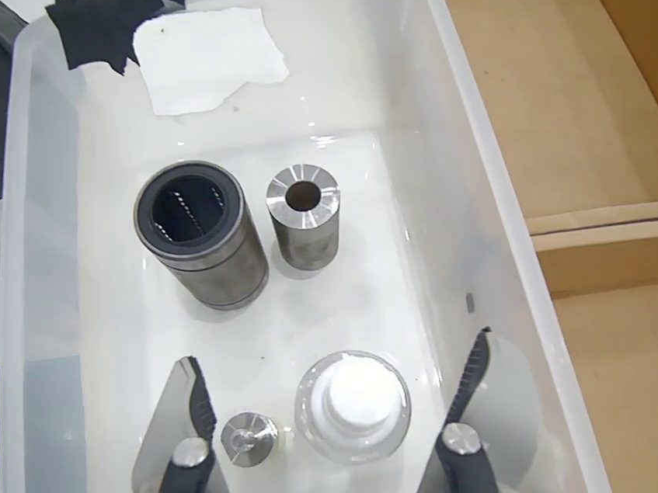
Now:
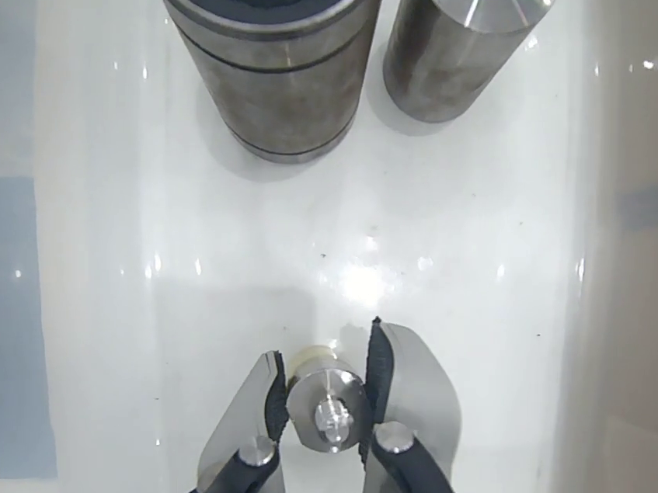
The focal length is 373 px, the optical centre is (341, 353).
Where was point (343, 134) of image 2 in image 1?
[262, 287]
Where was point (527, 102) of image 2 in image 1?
[369, 245]
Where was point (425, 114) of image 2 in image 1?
[307, 267]
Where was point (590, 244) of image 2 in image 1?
[431, 314]
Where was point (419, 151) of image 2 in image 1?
[310, 286]
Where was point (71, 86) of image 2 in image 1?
[103, 291]
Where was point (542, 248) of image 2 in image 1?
[402, 324]
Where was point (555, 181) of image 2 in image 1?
[399, 283]
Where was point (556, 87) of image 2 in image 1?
[384, 233]
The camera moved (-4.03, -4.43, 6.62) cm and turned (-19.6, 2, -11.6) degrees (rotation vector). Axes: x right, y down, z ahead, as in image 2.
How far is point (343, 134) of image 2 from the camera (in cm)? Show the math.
Same point in image 1: (262, 287)
Lens distortion: small
Without the rotation = (262, 287) rotated by (19.6, -2, 11.6) degrees = (267, 121)
Disparity in x = 267 − 343 = -76 px
Pixels from centre = 267 − 341 = -74 px
Depth = (focal length × move right − pixels from centre × move ahead) ÷ disparity = (373 × (-4.03) − (-74) × 6.62) ÷ (-76) = (-1503.19 − (-489.88)) ÷ (-76) = -1013.31 ÷ (-76) = 13.3 cm
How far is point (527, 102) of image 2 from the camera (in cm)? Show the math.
Same point in image 1: (369, 245)
Lens distortion: too large to triangulate
Estimated depth ≈ 13.7 cm
